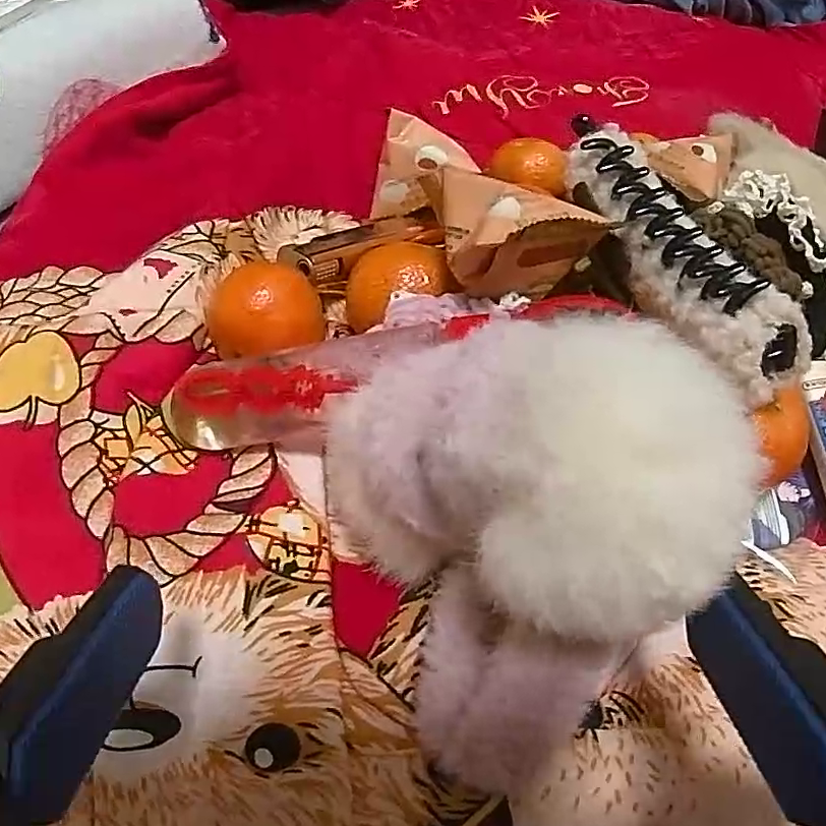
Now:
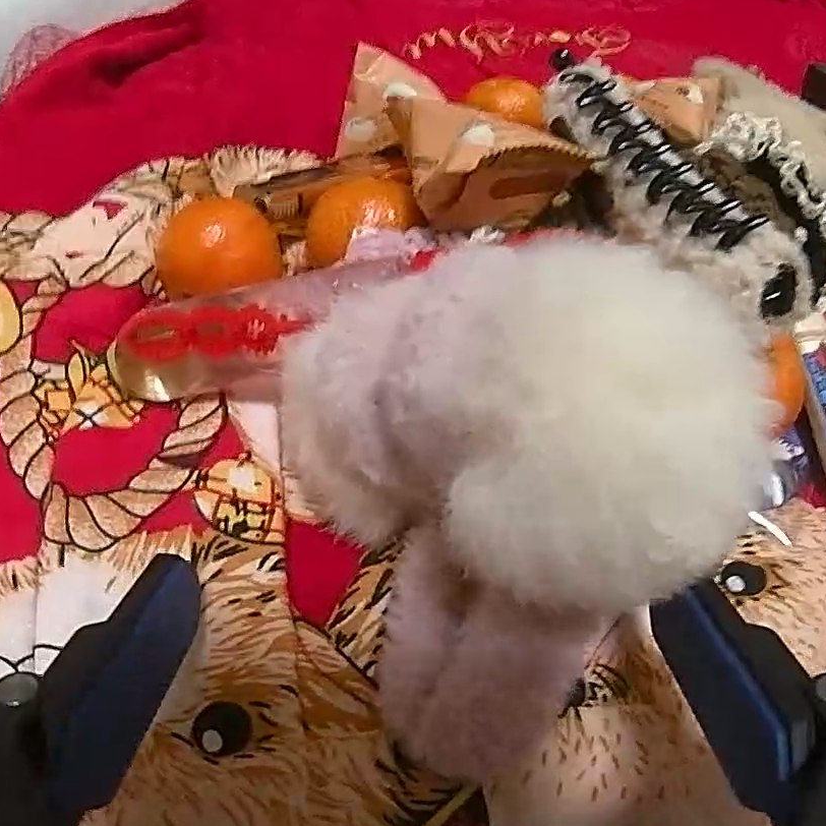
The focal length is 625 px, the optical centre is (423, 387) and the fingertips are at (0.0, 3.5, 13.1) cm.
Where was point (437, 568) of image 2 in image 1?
[469, 605]
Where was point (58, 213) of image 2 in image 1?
[109, 269]
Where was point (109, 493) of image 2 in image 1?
[167, 535]
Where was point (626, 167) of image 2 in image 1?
[642, 232]
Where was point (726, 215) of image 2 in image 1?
[734, 278]
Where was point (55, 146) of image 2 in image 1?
[101, 201]
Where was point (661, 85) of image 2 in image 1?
[677, 145]
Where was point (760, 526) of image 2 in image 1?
[767, 564]
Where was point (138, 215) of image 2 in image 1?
[188, 274]
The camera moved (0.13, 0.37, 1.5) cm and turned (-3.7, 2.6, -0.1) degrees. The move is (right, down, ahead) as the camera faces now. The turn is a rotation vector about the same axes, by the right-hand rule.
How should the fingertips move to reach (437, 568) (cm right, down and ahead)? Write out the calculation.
In image 1: (469, 605)
Lens distortion: small
Without the rotation = (469, 605) rotated by (3.7, -2.6, 0.1) degrees = (440, 560)
Parallax in y = 560 - 568 = -8 px, too small to triangulate
Depth by eye ≈ 10.5 cm
Right of the camera = (x - centre x) × depth / focal length = (437 - 423) × 10.5 / 625 = 0.2 cm
Down from the camera = (y - centre y) × depth / focal length = (568 - 387) × 10.5 / 625 = 3.0 cm
Offset = (right, down, depth) - fingertips = (0.2, 3.0, 10.5) - (0.0, 3.5, 13.1) = (0.2, -0.5, -2.6) cm
Between the fingers? maybe
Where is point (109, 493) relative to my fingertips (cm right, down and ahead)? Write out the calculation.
In image 1: (167, 535)
Lens distortion: too large to triangulate
Depth by eye ≈ 13.4 cm
Right of the camera ≈ -7.5 cm
Down from the camera ≈ 2.5 cm
Offset = (right, down, depth) - fingertips = (-7.5, 2.5, 13.4) - (0.0, 3.5, 13.1) = (-7.5, -1.0, 0.3) cm
Between the fingers? no
